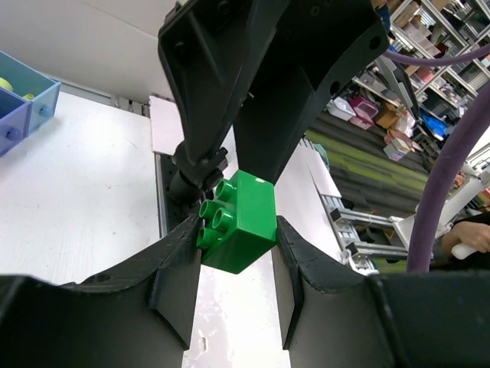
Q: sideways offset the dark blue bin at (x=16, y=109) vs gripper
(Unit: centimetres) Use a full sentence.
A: The lateral shift required before the jaws line up with the dark blue bin at (x=16, y=109) is 32.0 cm left.
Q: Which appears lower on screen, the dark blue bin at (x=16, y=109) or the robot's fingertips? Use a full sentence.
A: In the frame, the robot's fingertips appear lower than the dark blue bin at (x=16, y=109).
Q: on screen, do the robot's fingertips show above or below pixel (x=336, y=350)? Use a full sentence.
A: In the shot, the robot's fingertips are above pixel (x=336, y=350).
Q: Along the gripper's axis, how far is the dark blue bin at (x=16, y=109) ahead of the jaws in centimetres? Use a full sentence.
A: Along the tool axis, the dark blue bin at (x=16, y=109) sits beyond the tool tip by 27.1 cm.
